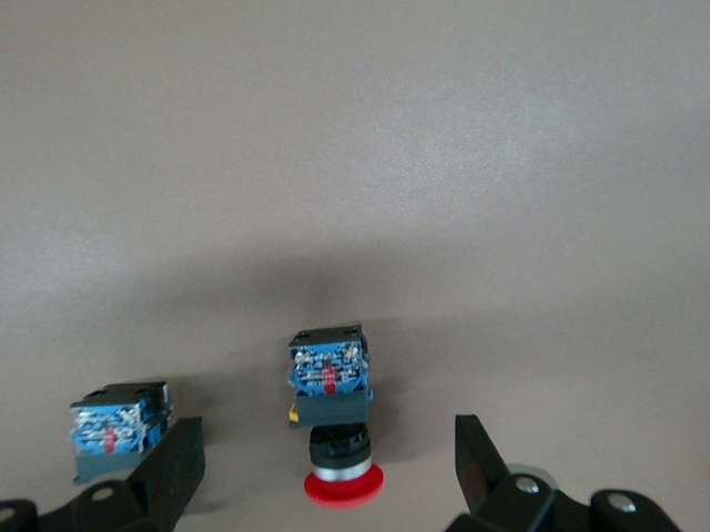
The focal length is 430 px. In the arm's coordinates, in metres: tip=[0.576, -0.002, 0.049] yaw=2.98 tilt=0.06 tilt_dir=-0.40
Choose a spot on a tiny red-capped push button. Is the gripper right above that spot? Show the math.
Tiny red-capped push button: at (332, 416)
Going straight down, the gripper lands at: (337, 390)
Error right in the image ~ -0.002 m
Error up in the image ~ -0.012 m
Image right, in the arm's axes = (cos(yaw), sin(yaw)) = (cos(2.98), sin(2.98)) = (-0.987, 0.161)
Image up, in the arm's axes = (-sin(yaw), cos(yaw)) = (-0.161, -0.987)
Move = error right * image right + error up * image up = -0.002 * (-0.987, 0.161) + (-0.012) * (-0.161, -0.987) = (0.004, 0.012) m
Target = tip + move = (0.576, -0.002) + (0.004, 0.012) = (0.580, 0.010) m
Length of the move = sqrt(0.004**2 + 0.012**2) = 0.013 m
Lined up (within 0.02 m)? 0.013 < 0.02, so yes
